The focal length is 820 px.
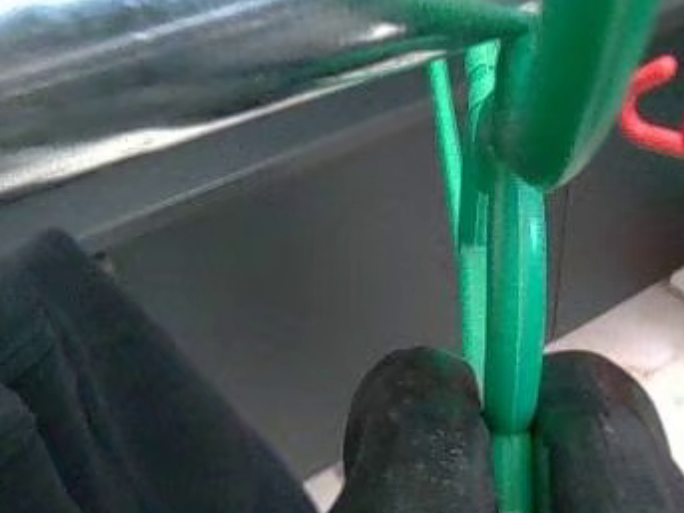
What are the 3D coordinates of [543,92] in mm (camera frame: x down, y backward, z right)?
(-13, -64, 16)

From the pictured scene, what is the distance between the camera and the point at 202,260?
1.626 ft

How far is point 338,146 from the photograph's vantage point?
1.666 feet

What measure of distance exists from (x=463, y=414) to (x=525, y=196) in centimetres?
2.2

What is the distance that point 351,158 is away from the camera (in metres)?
0.51

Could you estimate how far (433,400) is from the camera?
0.247ft

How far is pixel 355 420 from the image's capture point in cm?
8.1

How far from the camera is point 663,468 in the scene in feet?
0.23

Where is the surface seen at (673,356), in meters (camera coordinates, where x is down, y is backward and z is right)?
(0.127, -1.004, 0.426)

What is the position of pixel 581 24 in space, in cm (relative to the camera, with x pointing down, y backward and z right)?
(-1.7, -5.9, 1.7)

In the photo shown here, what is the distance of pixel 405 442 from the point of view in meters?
0.07

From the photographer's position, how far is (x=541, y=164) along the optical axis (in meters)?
0.07

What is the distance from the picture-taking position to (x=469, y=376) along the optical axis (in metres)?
0.08
